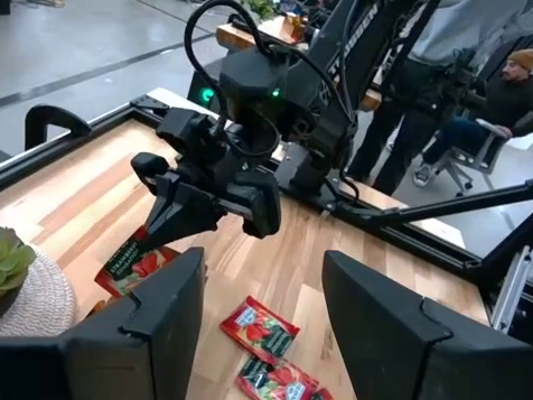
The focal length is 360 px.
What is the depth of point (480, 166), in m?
2.890
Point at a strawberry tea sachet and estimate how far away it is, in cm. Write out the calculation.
Location: (260, 329)
Opposite edges: (235, 310), (287, 349)
Size in pixels = sqrt((287 - 235)^2 + (349 - 310)^2) = 65 px
Real size: about 7.4 cm
Depth = focal length * real size / size in pixels = 360 * 7.4 / 65 = 41.0 cm
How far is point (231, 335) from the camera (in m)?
0.410
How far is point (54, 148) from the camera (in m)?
0.545
